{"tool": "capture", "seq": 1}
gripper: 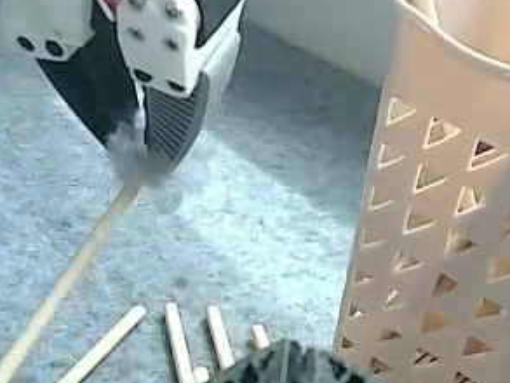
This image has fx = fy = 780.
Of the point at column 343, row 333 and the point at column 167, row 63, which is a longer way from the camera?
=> The point at column 343, row 333 is deeper.
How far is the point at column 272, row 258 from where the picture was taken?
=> Approximately 38.5 cm.
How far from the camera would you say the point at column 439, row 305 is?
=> Around 24.5 cm.
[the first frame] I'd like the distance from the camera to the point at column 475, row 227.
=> It's roughly 22.6 cm from the lens.
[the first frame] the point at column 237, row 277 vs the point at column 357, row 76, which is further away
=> Farther: the point at column 357, row 76
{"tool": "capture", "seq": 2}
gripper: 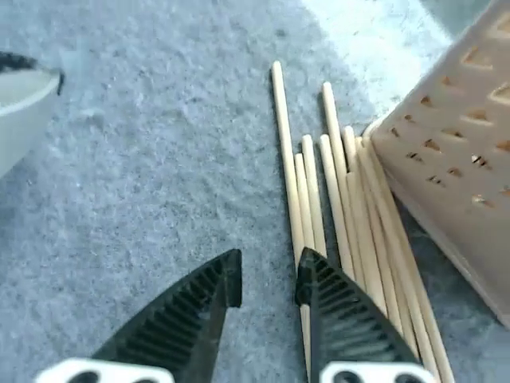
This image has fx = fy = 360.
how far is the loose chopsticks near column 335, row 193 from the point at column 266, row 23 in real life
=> Looks like 12.0 cm.
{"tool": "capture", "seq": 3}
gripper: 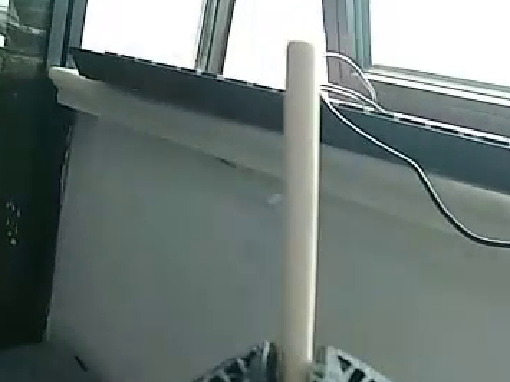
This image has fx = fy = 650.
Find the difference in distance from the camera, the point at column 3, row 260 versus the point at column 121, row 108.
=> About 10.5 cm further away.
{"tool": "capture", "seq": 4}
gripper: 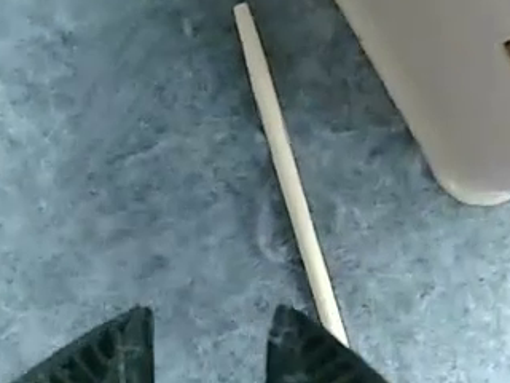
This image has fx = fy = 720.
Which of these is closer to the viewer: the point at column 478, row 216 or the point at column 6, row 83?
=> Closer: the point at column 6, row 83
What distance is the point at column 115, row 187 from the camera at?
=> It's about 20.4 cm away.
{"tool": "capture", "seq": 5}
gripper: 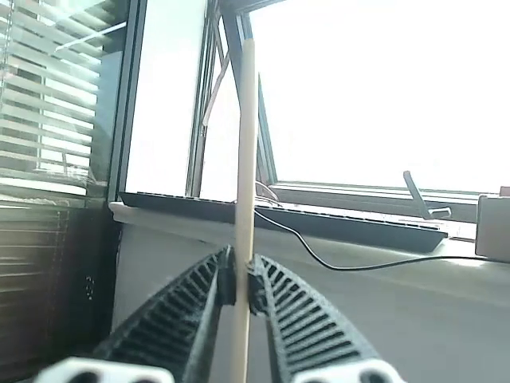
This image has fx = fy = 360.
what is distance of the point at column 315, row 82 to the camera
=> 77.8 cm, roughly.
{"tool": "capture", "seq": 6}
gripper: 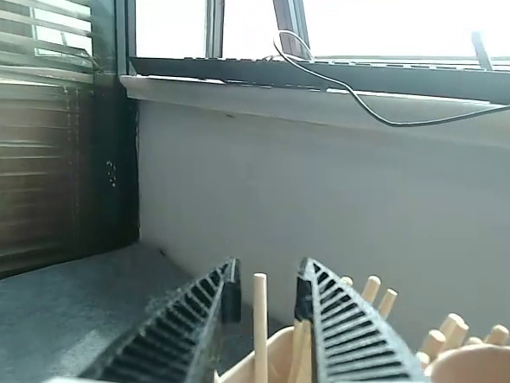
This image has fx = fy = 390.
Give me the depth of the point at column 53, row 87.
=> 56.2 cm or so.
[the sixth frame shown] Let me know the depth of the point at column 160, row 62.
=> 49.6 cm from the camera.
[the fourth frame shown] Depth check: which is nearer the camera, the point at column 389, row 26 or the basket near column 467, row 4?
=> The basket near column 467, row 4 is in front.
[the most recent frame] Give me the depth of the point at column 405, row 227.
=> Roughly 36.3 cm from the viewpoint.
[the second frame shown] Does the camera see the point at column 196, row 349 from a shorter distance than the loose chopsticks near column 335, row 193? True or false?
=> True
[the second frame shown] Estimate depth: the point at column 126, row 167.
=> That's 19.2 cm.
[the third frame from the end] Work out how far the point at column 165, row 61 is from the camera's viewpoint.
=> 20.9 cm.
